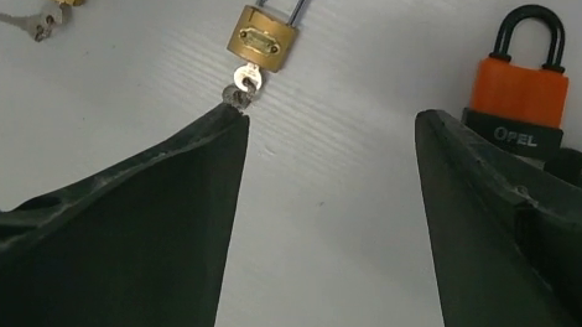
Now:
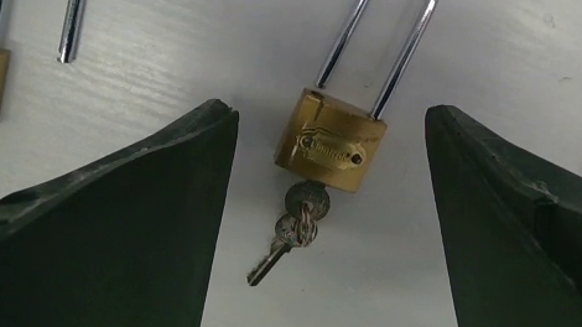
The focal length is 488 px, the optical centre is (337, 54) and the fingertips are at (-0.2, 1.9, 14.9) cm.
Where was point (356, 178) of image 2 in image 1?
[273, 62]
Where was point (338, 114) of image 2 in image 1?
[263, 18]
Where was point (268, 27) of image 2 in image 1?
out of view
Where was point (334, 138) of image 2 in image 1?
[262, 35]
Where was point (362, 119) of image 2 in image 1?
[281, 25]
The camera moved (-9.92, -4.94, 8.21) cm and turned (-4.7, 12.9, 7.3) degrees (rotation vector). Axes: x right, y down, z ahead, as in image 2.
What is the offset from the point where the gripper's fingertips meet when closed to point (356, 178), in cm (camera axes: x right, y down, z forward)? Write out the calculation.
Same point in image 1: (273, 62)
Lens distortion: small
Without the rotation = (273, 62) rotated by (4.7, -12.9, -7.3) degrees = (155, 37)
Disparity in x = 155 - 356 = -201 px
Pixels from centre = 155 - 337 = -182 px
Depth = (focal length · move right - pixels from centre · move ahead) / disparity = (488 · (-9.92) - (-182) · 8.21) / (-201) = (-4840.96 - (-1494.22)) / (-201) = -3346.74 / (-201) = 16.7 cm
Right of the camera = (x - centre x) · depth / focal length = (356 - 337) · 16.7 / 488 = 0.7 cm
Down from the camera = (y - centre y) · depth / focal length = (178 - 54) · 16.7 / 488 = 4.2 cm
Offset = (right, down, depth) - fingertips = (0.7, 4.2, 16.7) - (-0.2, 1.9, 14.9) = (0.9, 2.3, 1.8) cm
Between the fingers? no
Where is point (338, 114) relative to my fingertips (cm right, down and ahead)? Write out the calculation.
Same point in image 1: (263, 18)
Lens distortion: small
Without the rotation = (263, 18) rotated by (4.7, -12.9, -7.3) degrees = (136, -8)
Disparity in x = 136 - 338 = -202 px
Pixels from centre = 136 - 337 = -201 px
Depth = (focal length · move right - pixels from centre · move ahead) / disparity = (488 · (-9.92) - (-201) · 8.21) / (-202) = (-4840.96 - (-1650.21)) / (-202) = -3190.75 / (-202) = 15.8 cm
Right of the camera = (x - centre x) · depth / focal length = (338 - 337) · 15.8 / 488 = 0.0 cm
Down from the camera = (y - centre y) · depth / focal length = (114 - 54) · 15.8 / 488 = 1.9 cm
Offset = (right, down, depth) - fingertips = (0.0, 1.9, 15.8) - (-0.2, 1.9, 14.9) = (0.2, 0.0, 0.9) cm
Between the fingers? yes
